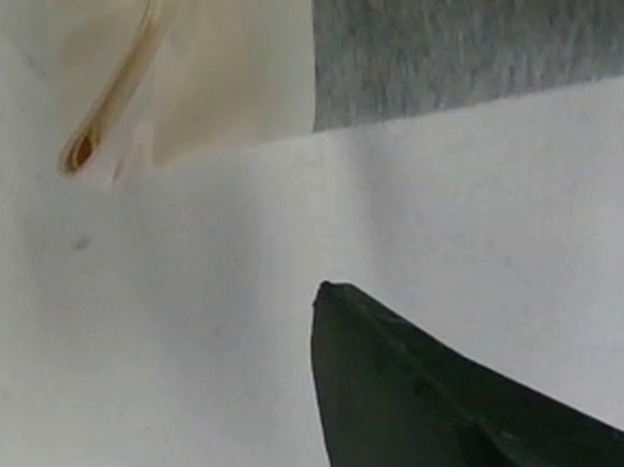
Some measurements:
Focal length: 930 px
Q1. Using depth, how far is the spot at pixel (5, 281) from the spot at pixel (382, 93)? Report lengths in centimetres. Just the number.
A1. 9.3

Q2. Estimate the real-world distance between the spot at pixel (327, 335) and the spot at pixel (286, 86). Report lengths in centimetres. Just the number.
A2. 7.0

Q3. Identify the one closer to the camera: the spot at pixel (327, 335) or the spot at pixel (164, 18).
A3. spot at pixel (327, 335)

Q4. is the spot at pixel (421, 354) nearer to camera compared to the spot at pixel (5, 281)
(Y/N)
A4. Y

